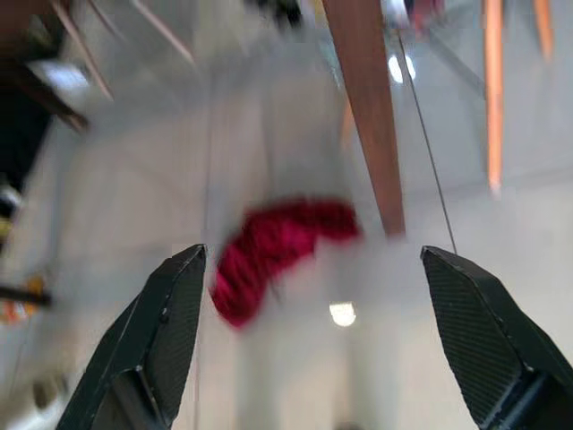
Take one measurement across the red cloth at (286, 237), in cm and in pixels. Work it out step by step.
Real size ≈ 36.9 cm
Endpoints: (211, 296), (335, 200)
Size in the image = √((335 − 211)² + (296 − 200)²) = 157 px
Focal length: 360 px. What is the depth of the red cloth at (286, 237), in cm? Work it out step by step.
Depth = focal length × real size / size in the image = 360 × 36.9 / 157 = 84.6 cm
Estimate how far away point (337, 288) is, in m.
0.783
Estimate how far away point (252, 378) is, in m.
0.760
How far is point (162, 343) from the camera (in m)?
0.074
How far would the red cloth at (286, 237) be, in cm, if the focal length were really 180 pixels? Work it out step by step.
Depth = focal length × real size / size in the image = 180 × 36.9 / 157 = 42.3 cm
